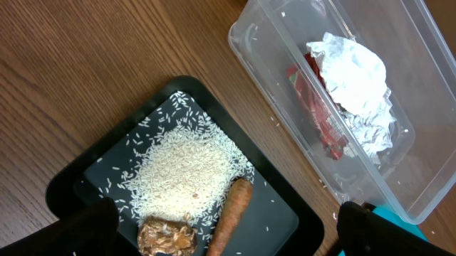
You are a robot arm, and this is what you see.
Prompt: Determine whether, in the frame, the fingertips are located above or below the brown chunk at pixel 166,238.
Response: Above.

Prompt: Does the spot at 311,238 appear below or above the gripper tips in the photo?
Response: Below.

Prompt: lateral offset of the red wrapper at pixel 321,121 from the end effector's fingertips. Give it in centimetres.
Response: Right 11.3 cm.

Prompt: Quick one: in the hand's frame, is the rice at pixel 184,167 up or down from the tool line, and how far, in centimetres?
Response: Down 9.2 cm.

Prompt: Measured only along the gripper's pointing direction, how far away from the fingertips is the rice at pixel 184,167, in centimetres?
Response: 15.9 cm.

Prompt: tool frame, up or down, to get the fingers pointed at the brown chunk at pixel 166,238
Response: Down.

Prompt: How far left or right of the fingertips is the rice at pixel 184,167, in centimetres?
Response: Left 5.2 cm.

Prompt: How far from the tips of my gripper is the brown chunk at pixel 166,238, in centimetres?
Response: 19.2 cm.

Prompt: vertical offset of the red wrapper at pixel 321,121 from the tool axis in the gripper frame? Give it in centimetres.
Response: Down 4.4 cm.

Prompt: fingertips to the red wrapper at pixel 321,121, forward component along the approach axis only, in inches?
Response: 7.3 in.

